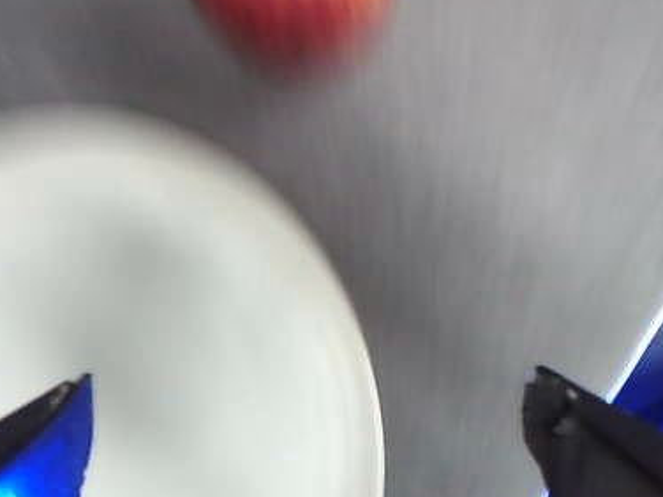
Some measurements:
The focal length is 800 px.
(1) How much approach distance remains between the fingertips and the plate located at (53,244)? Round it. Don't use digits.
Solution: six inches
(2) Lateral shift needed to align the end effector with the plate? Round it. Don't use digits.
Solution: left: four inches
